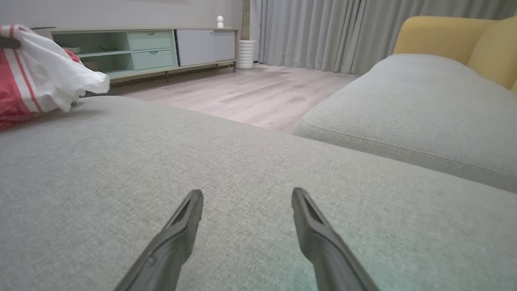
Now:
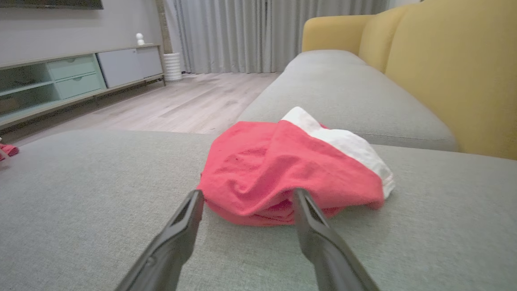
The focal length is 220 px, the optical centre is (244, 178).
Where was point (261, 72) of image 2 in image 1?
[338, 71]
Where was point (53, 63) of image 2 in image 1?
[134, 33]
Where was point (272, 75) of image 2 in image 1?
[351, 76]
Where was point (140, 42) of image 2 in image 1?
[220, 25]
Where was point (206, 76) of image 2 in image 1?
[277, 69]
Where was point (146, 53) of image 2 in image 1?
[222, 36]
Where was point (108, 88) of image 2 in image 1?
[180, 66]
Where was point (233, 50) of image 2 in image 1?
[312, 44]
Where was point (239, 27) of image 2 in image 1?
[325, 19]
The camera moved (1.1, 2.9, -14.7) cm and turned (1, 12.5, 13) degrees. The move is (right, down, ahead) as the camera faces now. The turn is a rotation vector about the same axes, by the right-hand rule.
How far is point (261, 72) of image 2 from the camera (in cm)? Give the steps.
Same point in image 1: (338, 71)
Lens distortion: small
Without the rotation = (338, 71) rotated by (-1, -12.5, -13) degrees = (261, 69)
Shift in y = 69 - 72 = -3 px, too small to triangulate
Depth by eye ≈ 347.6 cm
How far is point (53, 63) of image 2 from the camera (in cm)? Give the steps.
Same point in image 1: (134, 33)
Lens distortion: too large to triangulate
Depth by eye ≈ 165.0 cm
